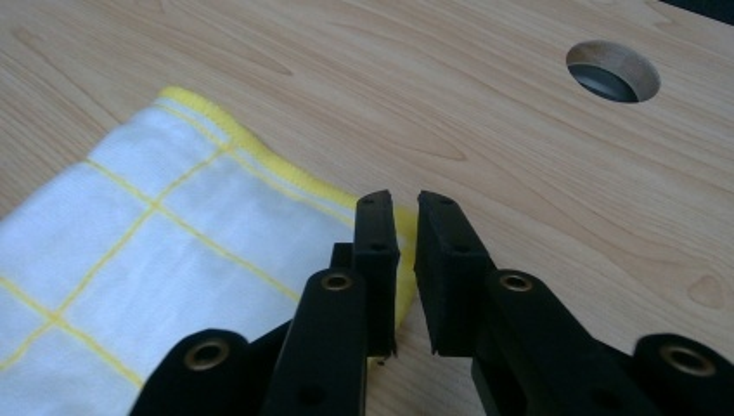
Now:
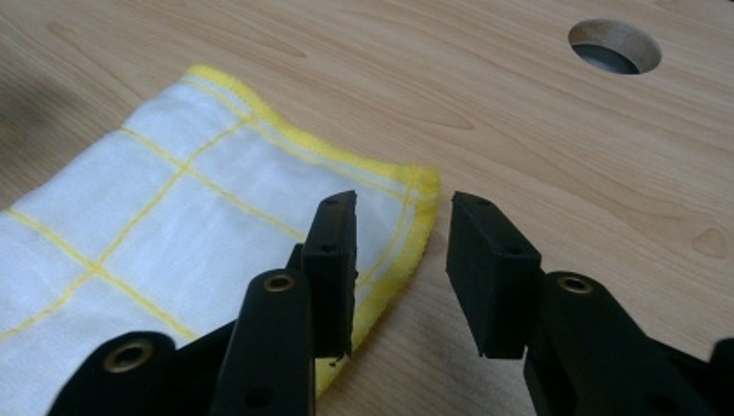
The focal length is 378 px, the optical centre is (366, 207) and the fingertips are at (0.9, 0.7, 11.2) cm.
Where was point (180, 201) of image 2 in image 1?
[150, 244]
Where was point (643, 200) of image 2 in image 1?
[639, 242]
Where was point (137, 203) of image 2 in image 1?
[102, 246]
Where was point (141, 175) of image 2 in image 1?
[106, 215]
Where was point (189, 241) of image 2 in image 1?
[158, 289]
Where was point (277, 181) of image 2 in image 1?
[257, 220]
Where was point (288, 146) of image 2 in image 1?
[269, 178]
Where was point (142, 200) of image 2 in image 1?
[108, 242]
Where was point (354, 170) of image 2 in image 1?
[339, 209]
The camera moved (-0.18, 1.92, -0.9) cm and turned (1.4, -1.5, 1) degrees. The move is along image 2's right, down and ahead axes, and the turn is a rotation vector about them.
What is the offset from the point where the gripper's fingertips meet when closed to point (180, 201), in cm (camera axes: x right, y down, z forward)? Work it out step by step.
Match in image 1: (150, 244)
Lens distortion: small
Without the rotation = (150, 244) rotated by (-1.4, 1.5, -1) degrees = (163, 256)
Disparity in y = 256 − 201 = 55 px
Pixels from centre = 256 − 207 = 49 px
Depth = (focal length × move down − pixels from centre × move ahead) / disparity = (378 × 1.92 − 49 × (-0.9)) / 55 = (725.76 − (-44.1)) / 55 = 769.86 / 55 = 14.0 cm
Right of the camera = (x − centre x) × depth / focal length = (180 − 366) × 14.0 / 378 = -6.9 cm
Down from the camera = (y − centre y) × depth / focal length = (201 − 207) × 14.0 / 378 = -0.2 cm
Offset = (right, down, depth) − fingertips = (-6.9, -0.2, 14.0) − (0.9, 0.7, 11.2) = (-7.8, -0.9, 2.8) cm
Is that point where the fingertips would close? no
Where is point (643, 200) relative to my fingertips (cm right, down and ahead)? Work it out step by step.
Match in image 1: (639, 242)
Lens distortion: small
Without the rotation = (639, 242) rotated by (-1.4, 1.5, -1) degrees = (656, 247)
Disparity in y = 247 − 200 = 47 px
Pixels from centre = 247 − 207 = 40 px
Depth = (focal length × move down − pixels from centre × move ahead) / disparity = (378 × 1.92 − 40 × (-0.9)) / 47 = (725.76 − (-36)) / 47 = 761.76 / 47 = 16.2 cm
Right of the camera = (x − centre x) × depth / focal length = (643 − 366) × 16.2 / 378 = 11.9 cm
Down from the camera = (y − centre y) × depth / focal length = (200 − 207) × 16.2 / 378 = -0.3 cm
Offset = (right, down, depth) − fingertips = (11.9, -0.3, 16.2) − (0.9, 0.7, 11.2) = (11.0, -1.0, 5.0) cm
Is that point where the fingertips would close? no
